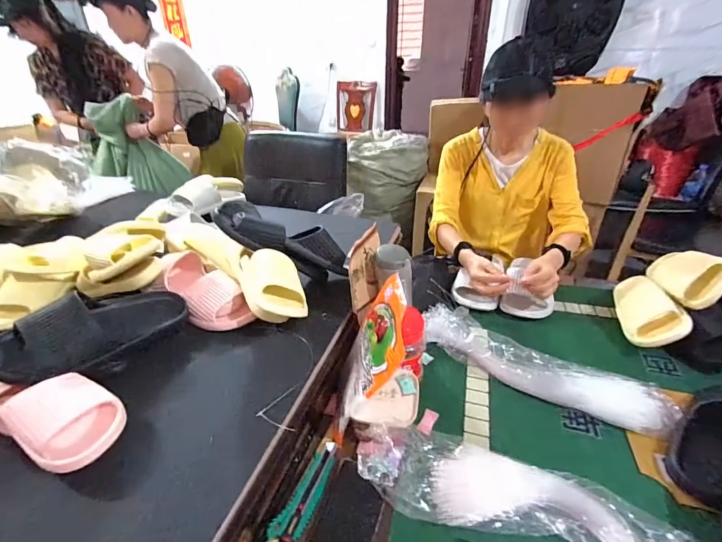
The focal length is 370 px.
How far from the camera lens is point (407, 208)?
2.21 m

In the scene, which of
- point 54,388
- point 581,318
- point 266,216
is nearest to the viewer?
point 54,388

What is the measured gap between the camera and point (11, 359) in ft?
1.63

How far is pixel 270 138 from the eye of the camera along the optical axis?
157.9 cm

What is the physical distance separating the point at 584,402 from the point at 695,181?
77.59 inches

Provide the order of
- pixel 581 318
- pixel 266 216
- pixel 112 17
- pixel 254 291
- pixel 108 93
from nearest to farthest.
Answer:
pixel 254 291, pixel 581 318, pixel 266 216, pixel 112 17, pixel 108 93

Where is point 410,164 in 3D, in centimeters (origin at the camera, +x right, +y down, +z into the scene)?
(28.1, -62.1, 215.4)

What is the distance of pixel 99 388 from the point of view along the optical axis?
0.49m

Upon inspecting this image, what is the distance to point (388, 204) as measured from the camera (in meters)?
2.26

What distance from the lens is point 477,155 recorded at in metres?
1.11

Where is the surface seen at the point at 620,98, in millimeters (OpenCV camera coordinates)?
(1100, -734, 1612)

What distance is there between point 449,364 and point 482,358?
0.06 m

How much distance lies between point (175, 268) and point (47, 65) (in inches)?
73.73

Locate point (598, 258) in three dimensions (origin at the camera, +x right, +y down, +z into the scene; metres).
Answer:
(1.334, -0.075, 2.156)

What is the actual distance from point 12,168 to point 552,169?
5.859 feet

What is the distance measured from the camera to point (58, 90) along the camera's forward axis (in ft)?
6.18

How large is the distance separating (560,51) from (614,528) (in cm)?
243.3

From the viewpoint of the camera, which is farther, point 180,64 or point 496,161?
point 180,64

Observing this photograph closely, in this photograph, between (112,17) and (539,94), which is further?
(112,17)

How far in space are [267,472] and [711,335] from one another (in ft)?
2.64

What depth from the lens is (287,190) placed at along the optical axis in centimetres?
158.6

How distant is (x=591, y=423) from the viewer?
2.058ft

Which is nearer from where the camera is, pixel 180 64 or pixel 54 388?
pixel 54 388
